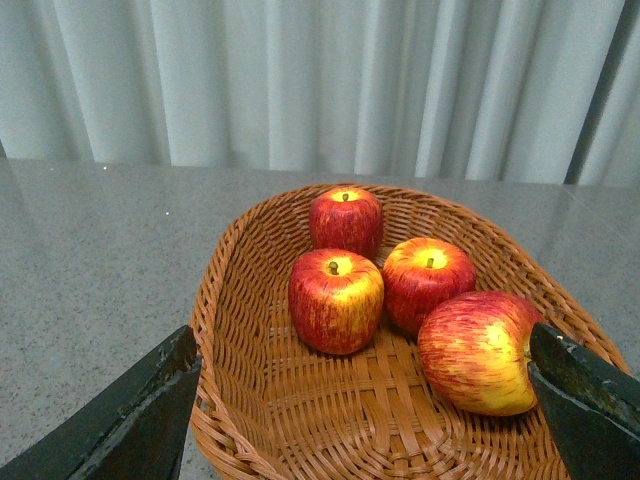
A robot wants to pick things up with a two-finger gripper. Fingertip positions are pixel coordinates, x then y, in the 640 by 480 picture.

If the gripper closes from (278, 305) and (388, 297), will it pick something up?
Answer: Yes

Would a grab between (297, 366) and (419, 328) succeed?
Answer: No

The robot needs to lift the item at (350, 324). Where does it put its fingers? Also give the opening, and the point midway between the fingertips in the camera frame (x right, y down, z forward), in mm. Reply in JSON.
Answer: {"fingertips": [[274, 302], [396, 305]], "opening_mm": 89, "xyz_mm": [11, 42, 291]}

